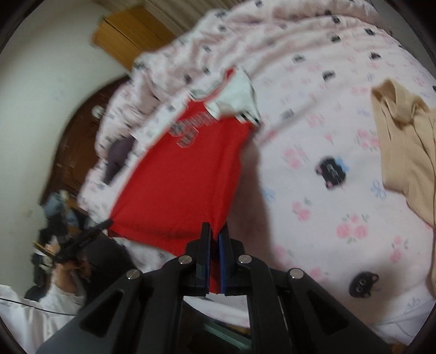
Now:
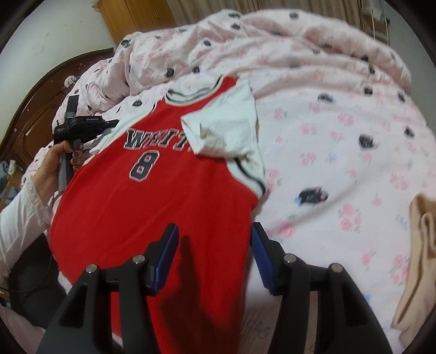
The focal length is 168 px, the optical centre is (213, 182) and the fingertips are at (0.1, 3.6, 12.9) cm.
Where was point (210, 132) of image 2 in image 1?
[222, 105]
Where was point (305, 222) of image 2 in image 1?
[283, 128]
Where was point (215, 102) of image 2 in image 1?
[224, 89]
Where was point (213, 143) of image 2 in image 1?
[225, 110]
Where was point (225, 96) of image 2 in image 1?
[230, 83]
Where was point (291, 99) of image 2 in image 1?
[274, 69]
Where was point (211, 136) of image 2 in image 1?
[222, 107]
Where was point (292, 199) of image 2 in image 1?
[276, 122]
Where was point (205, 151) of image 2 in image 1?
[222, 116]
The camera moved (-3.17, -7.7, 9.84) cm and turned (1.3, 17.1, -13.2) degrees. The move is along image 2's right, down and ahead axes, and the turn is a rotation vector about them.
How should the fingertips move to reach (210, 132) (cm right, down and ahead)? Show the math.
Same point in image 1: (222, 105)
Lens distortion: too large to triangulate
Estimated depth: about 17.8 cm
Right of the camera = (x - centre x) * depth / focal length = (210 - 213) * 17.8 / 168 = -0.3 cm
Down from the camera = (y - centre y) * depth / focal length = (132 - 182) * 17.8 / 168 = -5.3 cm
Offset = (right, down, depth) - fingertips = (-0.3, -5.3, 17.8) - (0.1, 3.6, 12.9) = (-0.4, -8.9, 4.9) cm
Would the fingertips close on that exact spot? no
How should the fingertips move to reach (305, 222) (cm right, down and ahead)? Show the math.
Same point in image 1: (283, 128)
Lens distortion: too large to triangulate
Estimated depth: about 11.4 cm
Right of the camera: about 7.2 cm
Down from the camera: about 3.2 cm
Offset = (right, down, depth) - fingertips = (7.2, 3.2, 11.4) - (0.1, 3.6, 12.9) = (7.1, -0.4, -1.5) cm
Would the fingertips close on that exact spot? no
